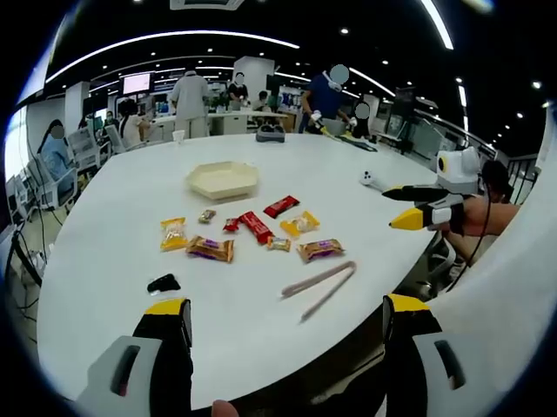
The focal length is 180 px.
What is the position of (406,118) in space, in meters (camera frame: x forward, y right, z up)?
(1.450, 1.312, 1.019)

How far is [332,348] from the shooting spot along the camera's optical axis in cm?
18.5

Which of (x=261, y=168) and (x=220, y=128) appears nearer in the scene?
(x=261, y=168)

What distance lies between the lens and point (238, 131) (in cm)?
271.4

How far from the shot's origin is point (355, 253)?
0.335 m

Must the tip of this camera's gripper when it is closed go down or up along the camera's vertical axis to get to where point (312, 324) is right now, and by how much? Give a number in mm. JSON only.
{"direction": "down", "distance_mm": 97}

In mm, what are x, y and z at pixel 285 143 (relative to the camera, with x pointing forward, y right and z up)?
(1000, 15, 400)

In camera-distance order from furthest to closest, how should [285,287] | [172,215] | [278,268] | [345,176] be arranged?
[345,176]
[172,215]
[278,268]
[285,287]

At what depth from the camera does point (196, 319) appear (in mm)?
192

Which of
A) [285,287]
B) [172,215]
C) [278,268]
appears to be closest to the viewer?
[285,287]

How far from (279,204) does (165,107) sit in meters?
6.168

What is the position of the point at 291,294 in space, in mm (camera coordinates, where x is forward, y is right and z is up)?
(250, 11, -117)

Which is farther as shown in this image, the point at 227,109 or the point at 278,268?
the point at 227,109

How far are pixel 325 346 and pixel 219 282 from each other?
0.174 m

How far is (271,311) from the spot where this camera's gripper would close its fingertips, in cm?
12.8

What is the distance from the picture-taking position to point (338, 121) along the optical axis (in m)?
1.587

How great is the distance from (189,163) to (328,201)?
522 mm

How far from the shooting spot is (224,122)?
8.336 feet

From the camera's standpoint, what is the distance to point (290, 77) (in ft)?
16.210

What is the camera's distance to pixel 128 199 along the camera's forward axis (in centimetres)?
38.2

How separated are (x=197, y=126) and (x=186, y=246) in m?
2.312

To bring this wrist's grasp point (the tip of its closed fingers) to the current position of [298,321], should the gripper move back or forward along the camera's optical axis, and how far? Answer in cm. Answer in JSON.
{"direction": "forward", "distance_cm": 8.9}

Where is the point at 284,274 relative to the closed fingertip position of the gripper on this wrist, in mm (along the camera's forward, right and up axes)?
(153, 4, -45)

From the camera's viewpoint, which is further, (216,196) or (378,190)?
(378,190)

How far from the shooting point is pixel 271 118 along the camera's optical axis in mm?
3627

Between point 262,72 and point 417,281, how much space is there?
6.257m

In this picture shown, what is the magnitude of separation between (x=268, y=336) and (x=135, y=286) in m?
0.217
